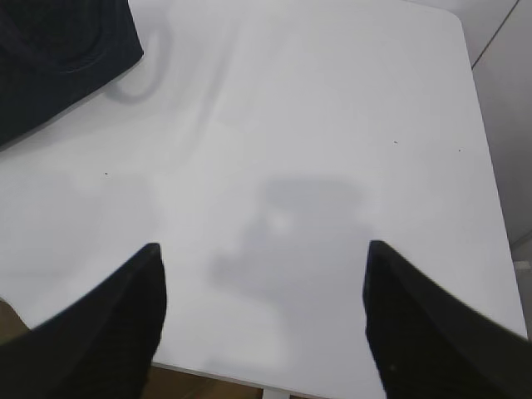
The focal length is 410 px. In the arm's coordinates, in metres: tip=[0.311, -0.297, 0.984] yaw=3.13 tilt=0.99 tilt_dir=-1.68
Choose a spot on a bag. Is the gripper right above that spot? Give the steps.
Bag: at (63, 47)
Going straight down, the gripper lands at: (211, 374)
Error right in the picture ≈ -0.143 m
Error up in the picture ≈ 0.238 m
Picture right, in the arm's axes = (cos(yaw), sin(yaw)) = (cos(3.13), sin(3.13)) = (-1.000, 0.012)
Picture up, in the arm's axes = (-sin(yaw), cos(yaw)) = (-0.012, -1.000)
Move = error right × picture right + error up × picture up = -0.143 × (-1.000, 0.012) + 0.238 × (-0.012, -1.000) = (0.140, -0.240) m
Goal = tip + move = (0.311, -0.297) + (0.140, -0.240) = (0.451, -0.537) m
Length of the move = √(0.140² + (-0.240)²) = 0.278 m
Lined up (within 0.02 m)? 0.278 ≥ 0.02, so no
